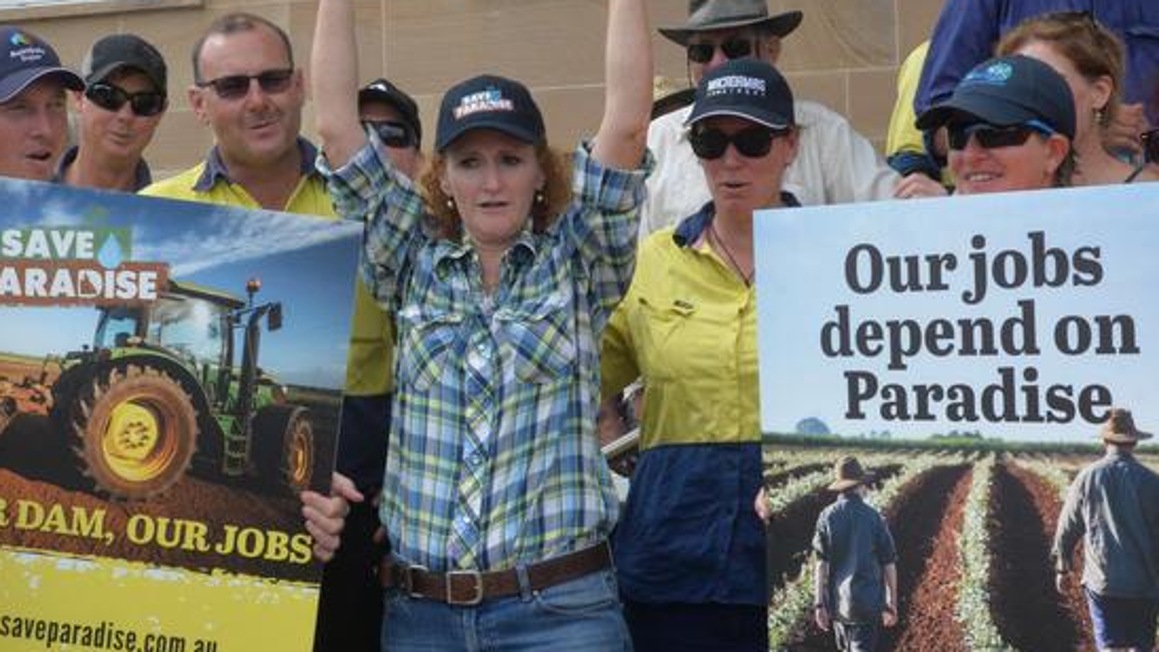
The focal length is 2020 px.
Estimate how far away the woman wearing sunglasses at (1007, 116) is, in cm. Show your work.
Edges: (918, 123), (1076, 123)
Real size ≈ 29.9 cm
Size in pixels = 1076 − 918 = 158 px
Distance = focal length × real size / size in pixels = 2020 × 29.9 / 158 = 382.3 cm
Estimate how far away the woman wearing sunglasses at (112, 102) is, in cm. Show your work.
Edges: (138, 35), (101, 189)
Real size ≈ 39.3 cm
Size in pixels = √((138 − 101)² + (189 − 35)²) = 158 px
Distance = focal length × real size / size in pixels = 2020 × 39.3 / 158 = 502.4 cm
